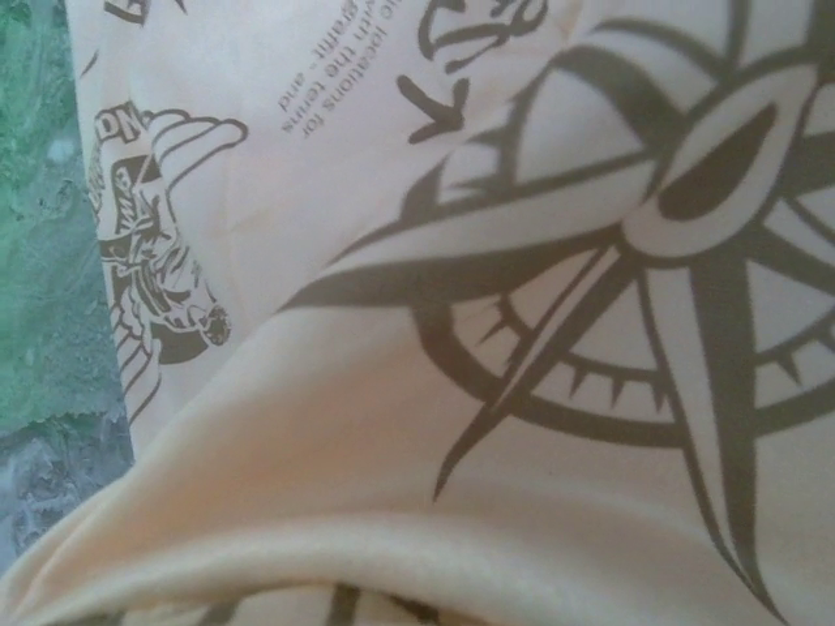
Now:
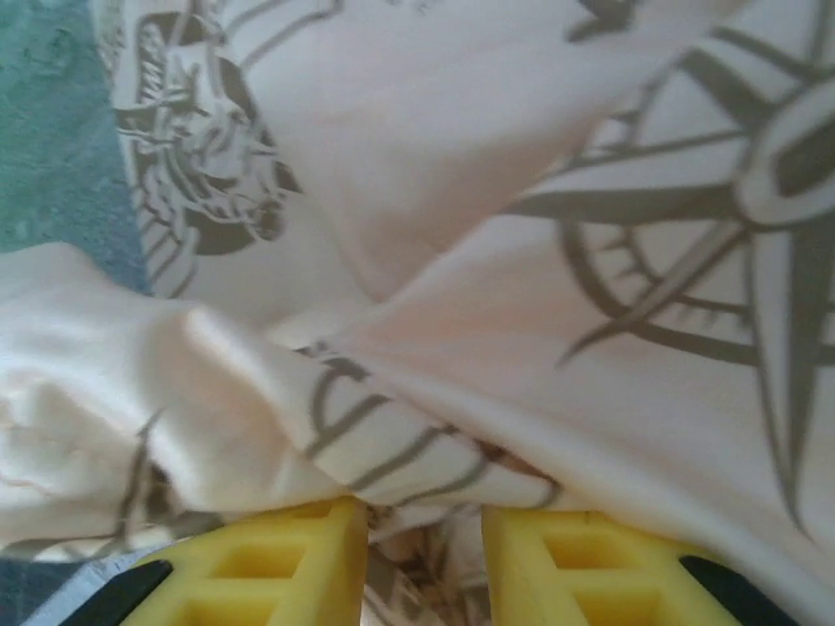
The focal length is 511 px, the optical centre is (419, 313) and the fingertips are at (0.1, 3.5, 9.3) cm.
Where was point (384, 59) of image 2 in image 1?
[281, 173]
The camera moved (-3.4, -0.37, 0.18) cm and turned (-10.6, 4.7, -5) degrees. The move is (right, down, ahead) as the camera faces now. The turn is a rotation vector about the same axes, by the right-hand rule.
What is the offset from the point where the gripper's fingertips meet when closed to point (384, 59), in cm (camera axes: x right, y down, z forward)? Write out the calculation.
Match in image 1: (281, 173)
Lens distortion: small
Without the rotation = (281, 173) rotated by (10.6, -4.7, 5) degrees = (241, 44)
Shift in x = 241 - 384 = -143 px
Pixels from centre = 241 - 419 = -178 px
Depth = (focal length * move right - pixels from centre * move ahead) / shift = (511 * (-3.4) - (-178) * 0.18) / (-143) = (-1737.4 - (-32.04)) / (-143) = -1705.36 / (-143) = 11.9 cm
Right of the camera = (x - centre x) * depth / focal length = (384 - 419) * 11.9 / 511 = -0.8 cm
Down from the camera = (y - centre y) * depth / focal length = (59 - 313) * 11.9 / 511 = -5.9 cm
From the fingertips = (right, down, depth) - fingertips = (-0.8, -5.9, 11.9) - (0.1, 3.5, 9.3) = (-0.9, -9.4, 2.6) cm
Would the fingertips close on that exact spot? no
